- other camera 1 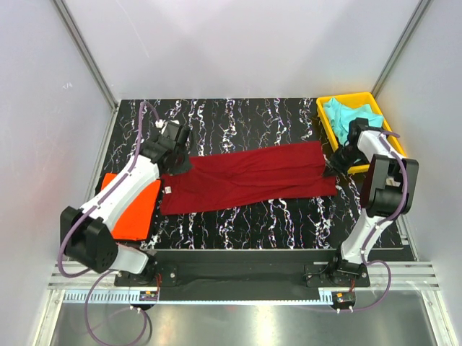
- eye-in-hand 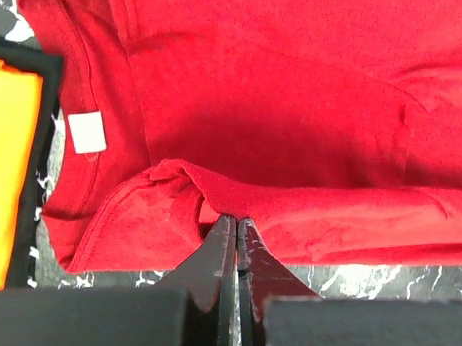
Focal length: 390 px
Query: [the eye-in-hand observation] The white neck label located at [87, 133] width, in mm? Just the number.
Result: 22
